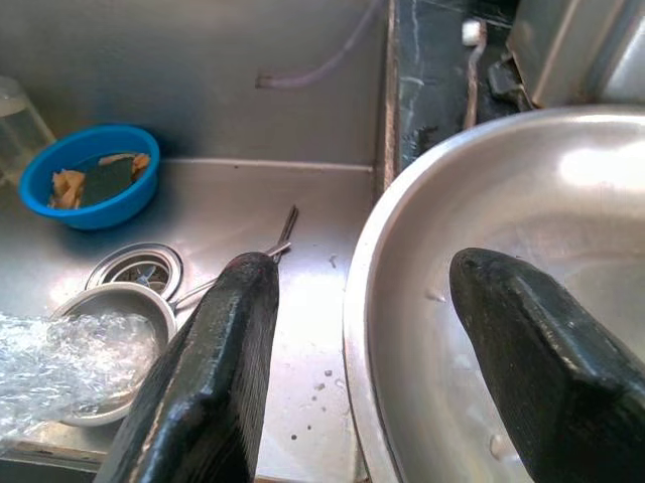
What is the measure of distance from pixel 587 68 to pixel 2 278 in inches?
23.05

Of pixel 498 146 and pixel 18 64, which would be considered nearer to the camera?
pixel 498 146

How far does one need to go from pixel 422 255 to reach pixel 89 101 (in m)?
0.560

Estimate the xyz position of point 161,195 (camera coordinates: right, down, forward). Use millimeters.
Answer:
(-217, -54, 549)

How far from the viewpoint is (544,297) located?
0.070 m

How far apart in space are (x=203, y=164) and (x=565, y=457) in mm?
573

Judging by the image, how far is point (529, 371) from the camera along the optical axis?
0.222 ft

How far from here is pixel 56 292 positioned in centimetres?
45.8

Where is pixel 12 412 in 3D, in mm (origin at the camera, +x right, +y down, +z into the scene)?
(-101, 58, 133)

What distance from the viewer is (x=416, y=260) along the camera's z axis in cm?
12.9

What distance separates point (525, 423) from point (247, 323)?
5.2 cm

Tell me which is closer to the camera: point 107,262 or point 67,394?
point 67,394

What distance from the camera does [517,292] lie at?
0.073 m

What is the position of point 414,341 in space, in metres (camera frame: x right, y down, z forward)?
(0.029, 0.033, 0.124)

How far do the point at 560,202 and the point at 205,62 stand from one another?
1.398 feet

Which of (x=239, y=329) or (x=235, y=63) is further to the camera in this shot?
(x=235, y=63)

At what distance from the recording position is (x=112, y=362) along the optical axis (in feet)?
0.604

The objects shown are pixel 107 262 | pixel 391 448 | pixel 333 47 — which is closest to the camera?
pixel 391 448

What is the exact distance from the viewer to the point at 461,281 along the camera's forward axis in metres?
0.099

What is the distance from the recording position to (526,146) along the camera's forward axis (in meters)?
0.149

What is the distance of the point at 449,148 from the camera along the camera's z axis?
0.146m

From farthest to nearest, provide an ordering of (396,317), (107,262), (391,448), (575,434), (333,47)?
1. (107,262)
2. (333,47)
3. (396,317)
4. (391,448)
5. (575,434)

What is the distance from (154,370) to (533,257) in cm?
13.7
